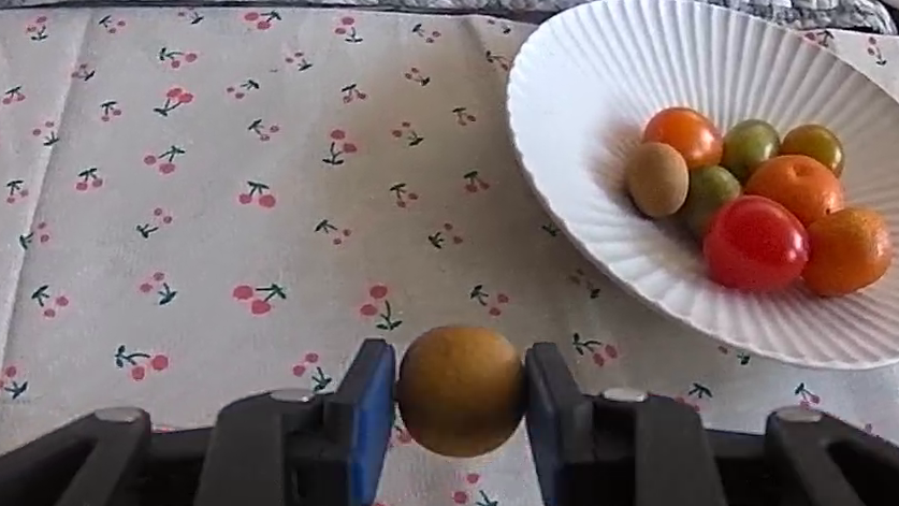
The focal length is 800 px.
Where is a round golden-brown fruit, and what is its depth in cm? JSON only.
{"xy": [462, 403], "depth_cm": 13.8}
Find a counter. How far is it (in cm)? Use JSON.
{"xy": [43, 223], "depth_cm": 27.3}
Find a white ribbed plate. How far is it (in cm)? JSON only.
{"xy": [580, 95], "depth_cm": 33.9}
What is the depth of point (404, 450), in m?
0.237
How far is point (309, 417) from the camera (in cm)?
10.7
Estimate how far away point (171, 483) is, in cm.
9.2
